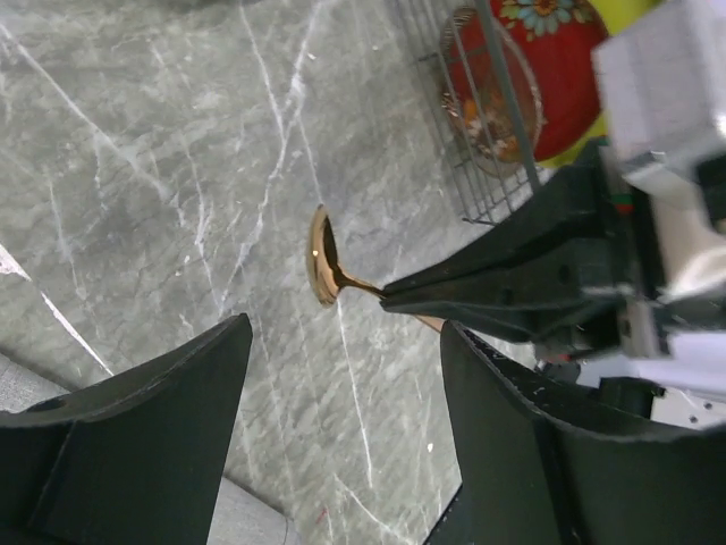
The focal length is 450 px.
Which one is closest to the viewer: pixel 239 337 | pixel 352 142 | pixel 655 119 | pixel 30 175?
pixel 655 119

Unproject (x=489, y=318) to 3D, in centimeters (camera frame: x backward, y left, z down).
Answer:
(-21.3, -6.1, 2.1)

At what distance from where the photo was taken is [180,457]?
3.69 inches

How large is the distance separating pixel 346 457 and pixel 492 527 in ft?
1.039

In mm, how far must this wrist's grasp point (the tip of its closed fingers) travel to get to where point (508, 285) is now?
76

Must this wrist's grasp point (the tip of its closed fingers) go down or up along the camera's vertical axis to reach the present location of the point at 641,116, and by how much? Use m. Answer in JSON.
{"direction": "up", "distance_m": 0.056}

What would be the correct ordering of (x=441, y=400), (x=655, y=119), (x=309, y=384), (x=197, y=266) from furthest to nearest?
(x=441, y=400) → (x=309, y=384) → (x=197, y=266) → (x=655, y=119)

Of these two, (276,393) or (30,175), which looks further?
(276,393)

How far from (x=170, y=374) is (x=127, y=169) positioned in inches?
8.96

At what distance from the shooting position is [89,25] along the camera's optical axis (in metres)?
0.262

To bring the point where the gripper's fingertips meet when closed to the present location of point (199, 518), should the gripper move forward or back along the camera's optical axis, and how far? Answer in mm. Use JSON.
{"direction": "back", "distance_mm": 45}

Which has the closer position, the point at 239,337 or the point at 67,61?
the point at 239,337

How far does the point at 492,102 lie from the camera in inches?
16.96

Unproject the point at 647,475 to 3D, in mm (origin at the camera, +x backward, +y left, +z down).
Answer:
(-46, -30, 21)

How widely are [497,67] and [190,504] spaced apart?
0.372 metres

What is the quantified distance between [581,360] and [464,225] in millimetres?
311

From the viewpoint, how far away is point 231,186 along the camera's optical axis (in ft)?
1.047

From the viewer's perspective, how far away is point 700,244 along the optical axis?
132 millimetres

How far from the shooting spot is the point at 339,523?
0.380 metres

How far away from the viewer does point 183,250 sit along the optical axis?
0.297 metres

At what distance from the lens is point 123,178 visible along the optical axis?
27.4 cm

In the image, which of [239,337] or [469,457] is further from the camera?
[239,337]

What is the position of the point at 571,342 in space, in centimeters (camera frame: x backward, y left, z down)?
(-18.7, -8.9, 2.8)

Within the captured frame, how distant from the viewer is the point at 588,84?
0.387m

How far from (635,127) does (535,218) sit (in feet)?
0.214

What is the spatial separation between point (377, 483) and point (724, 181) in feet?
1.245

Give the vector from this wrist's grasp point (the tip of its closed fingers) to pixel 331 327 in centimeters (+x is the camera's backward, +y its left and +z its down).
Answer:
(-22.6, 1.9, 2.6)
